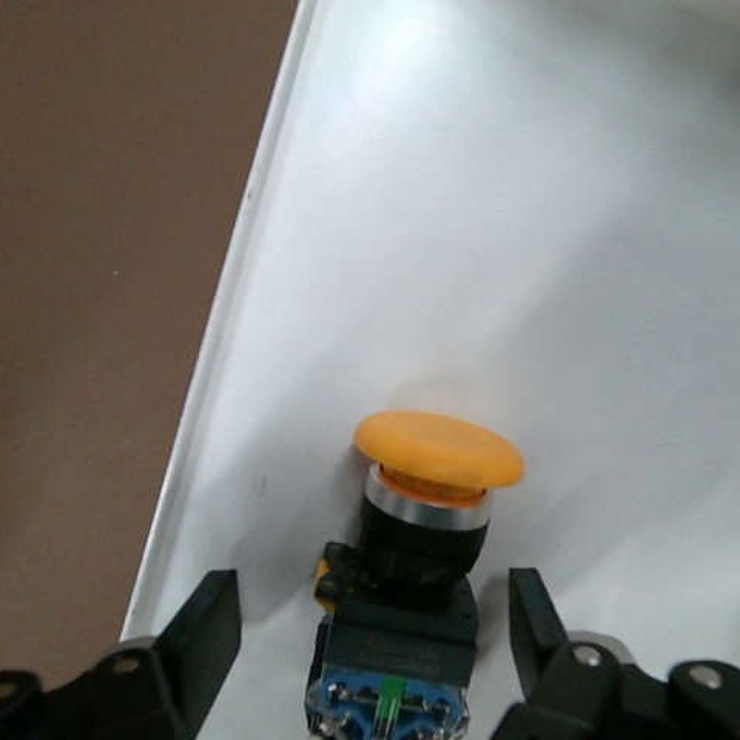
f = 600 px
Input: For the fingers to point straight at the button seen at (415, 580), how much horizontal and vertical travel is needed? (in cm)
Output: 1.1 cm right, then 1.9 cm up.
